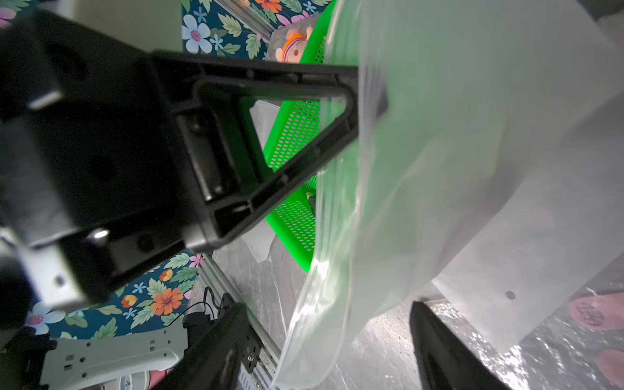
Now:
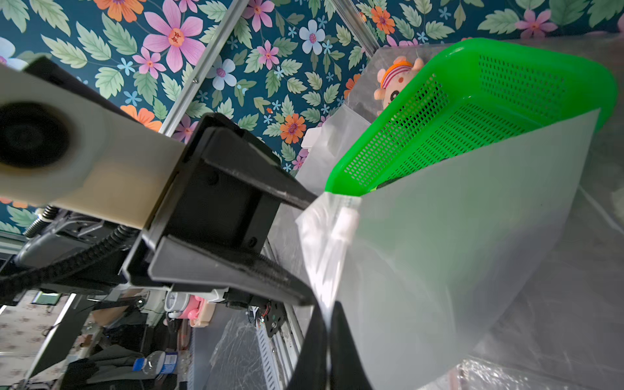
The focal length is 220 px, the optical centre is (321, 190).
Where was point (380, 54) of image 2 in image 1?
[277, 36]
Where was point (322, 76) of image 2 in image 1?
hidden
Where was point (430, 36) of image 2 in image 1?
[316, 3]
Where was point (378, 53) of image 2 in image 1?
[275, 35]
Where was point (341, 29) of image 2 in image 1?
[226, 19]
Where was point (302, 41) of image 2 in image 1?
[185, 41]
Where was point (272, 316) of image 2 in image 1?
[246, 349]
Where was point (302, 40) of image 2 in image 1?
[184, 40]
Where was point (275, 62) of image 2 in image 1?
hidden
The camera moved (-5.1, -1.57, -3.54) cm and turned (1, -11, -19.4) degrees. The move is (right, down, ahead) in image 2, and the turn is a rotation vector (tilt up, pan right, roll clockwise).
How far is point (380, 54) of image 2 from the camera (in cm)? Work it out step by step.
In image 1: (277, 36)
Lens distortion: small, but non-square pixels can throw off triangulation
Depth ~ 72.3 cm
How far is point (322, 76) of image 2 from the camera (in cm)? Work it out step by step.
In image 1: hidden, so can't triangulate
Depth ~ 77.0 cm
